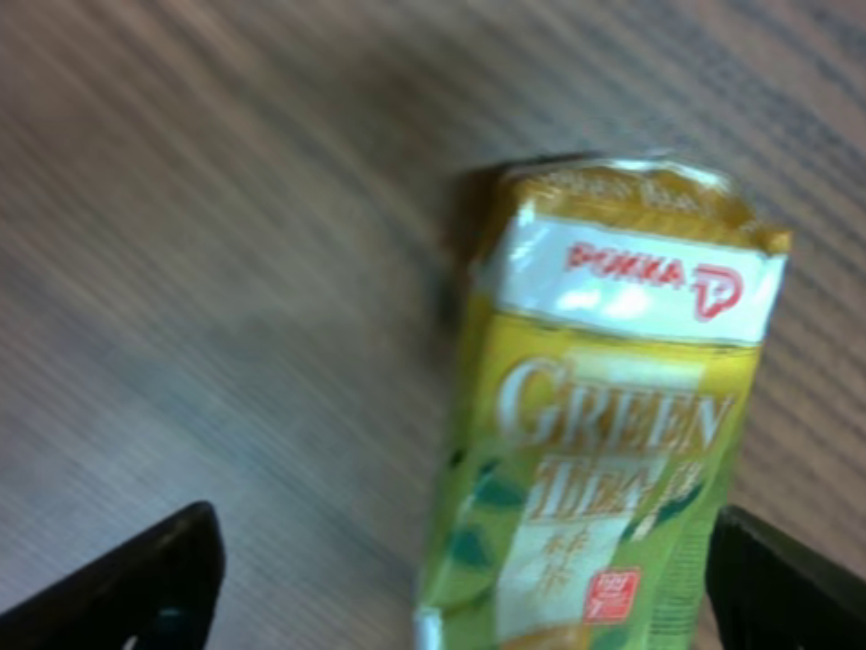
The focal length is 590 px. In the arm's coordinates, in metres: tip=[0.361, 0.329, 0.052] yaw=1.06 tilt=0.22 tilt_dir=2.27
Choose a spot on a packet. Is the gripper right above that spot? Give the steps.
Packet: pixel (630, 260)
Where the gripper would land: (454, 488)
Offset right in the image ≈ 0.029 m
Offset up in the image ≈ 0.044 m
Image right, in the arm's axes = (cos(yaw), sin(yaw)) = (cos(1.06), sin(1.06)) = (0.489, 0.872)
Image up, in the arm's axes = (-sin(yaw), cos(yaw)) = (-0.872, 0.489)
Move = offset right · image right + offset up · image up = 0.029 · (0.489, 0.872) + 0.044 · (-0.872, 0.489) = (-0.024, 0.047) m
Target = tip + move = (0.361, 0.329) + (-0.024, 0.047) = (0.337, 0.376) m
Distance to move = √((-0.024)² + 0.047²) = 0.053 m
Lined up (within 0.02 m)? 0.053 ≥ 0.02, so no
